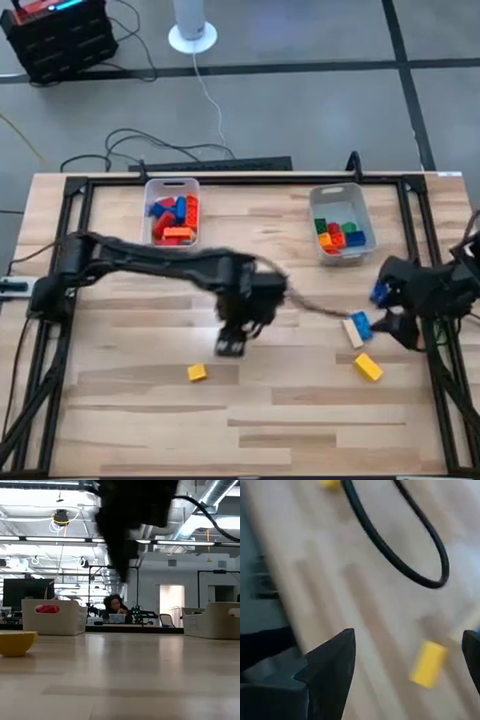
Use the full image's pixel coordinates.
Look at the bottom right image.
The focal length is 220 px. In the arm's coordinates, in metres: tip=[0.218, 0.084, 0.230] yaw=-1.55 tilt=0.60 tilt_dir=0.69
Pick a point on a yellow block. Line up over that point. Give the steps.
Yellow block: pixel (427, 663)
Spot straight below the gripper: (460, 628)
Error right in the image ≈ -0.044 m
Error up in the image ≈ -0.050 m
Image right, in the arm's axes = (cos(yaw), sin(yaw)) = (cos(-1.55), sin(-1.55)) = (0.021, -1.000)
Image up, in the arm's axes = (-sin(yaw), cos(yaw)) = (1.000, 0.021)
Move = error right · image right + error up · image up = -0.044 · (0.021, -1.000) + (-0.050) · (1.000, 0.021) = (-0.051, 0.043) m
New position = tip + move = (0.218, 0.084) + (-0.051, 0.043) = (0.167, 0.127) m
Length of the move = √((-0.051)² + 0.043²) = 0.067 m
Lined up before moving (within 0.02 m)? 0.067 ≥ 0.02, so no
